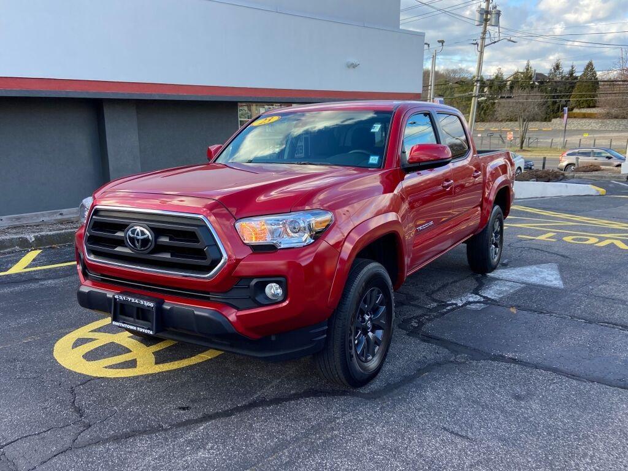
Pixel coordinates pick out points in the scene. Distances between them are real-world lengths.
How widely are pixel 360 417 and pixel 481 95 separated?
40.6 m

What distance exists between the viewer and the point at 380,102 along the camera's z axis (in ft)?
15.4

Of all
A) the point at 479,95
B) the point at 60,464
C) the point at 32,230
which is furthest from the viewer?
the point at 479,95

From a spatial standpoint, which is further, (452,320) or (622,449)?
(452,320)

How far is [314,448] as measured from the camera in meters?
2.90

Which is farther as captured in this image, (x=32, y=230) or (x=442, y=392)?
(x=32, y=230)

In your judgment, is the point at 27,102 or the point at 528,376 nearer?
the point at 528,376

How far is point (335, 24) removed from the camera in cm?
1512

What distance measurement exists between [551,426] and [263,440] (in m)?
1.72

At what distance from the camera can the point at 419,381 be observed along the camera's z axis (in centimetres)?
369

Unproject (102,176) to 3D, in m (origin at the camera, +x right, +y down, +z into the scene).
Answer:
(-4.99, -1.39, 12.26)

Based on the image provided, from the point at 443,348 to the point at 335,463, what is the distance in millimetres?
1782

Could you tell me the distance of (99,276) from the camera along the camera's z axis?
3.46m

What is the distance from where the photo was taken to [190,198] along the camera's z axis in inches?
120

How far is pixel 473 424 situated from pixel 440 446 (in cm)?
35

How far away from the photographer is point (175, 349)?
4.23 metres

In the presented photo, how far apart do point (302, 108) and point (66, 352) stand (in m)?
2.93

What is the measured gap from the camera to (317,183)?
3373 millimetres

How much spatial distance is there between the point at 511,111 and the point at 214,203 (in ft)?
234

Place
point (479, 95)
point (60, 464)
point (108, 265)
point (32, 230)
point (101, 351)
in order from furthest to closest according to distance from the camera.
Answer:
point (479, 95) > point (32, 230) > point (101, 351) > point (108, 265) > point (60, 464)

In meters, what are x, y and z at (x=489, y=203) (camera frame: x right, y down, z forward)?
(2.03, -0.37, 6.04)

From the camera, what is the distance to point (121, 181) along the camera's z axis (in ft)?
12.0

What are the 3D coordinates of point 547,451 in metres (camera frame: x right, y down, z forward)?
(1.29, 1.19, 2.88)
